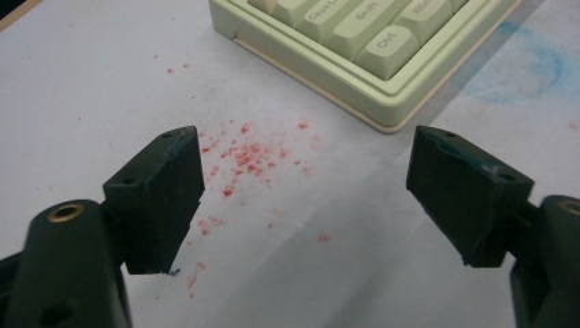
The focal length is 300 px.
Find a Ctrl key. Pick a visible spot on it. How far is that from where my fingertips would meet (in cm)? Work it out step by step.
Where the fingertips would meet: pixel (303, 151), depth ≈ 10.8 cm
Ctrl key: pixel (397, 44), depth ≈ 12.2 cm
Ahead = object depth - fingertip depth = 12.2 - 10.8 = 1.4 cm
Right of the fingertips ≈ 3.9 cm
Down from the fingertips ≈ -4.5 cm
Straight-line distance = √(ahead² + right² + down²) = √(1.4² + 3.9² + (-4.5)²) = 6.1 cm
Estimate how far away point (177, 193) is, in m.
0.087
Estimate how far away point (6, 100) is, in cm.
24.0
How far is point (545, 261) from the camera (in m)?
0.060
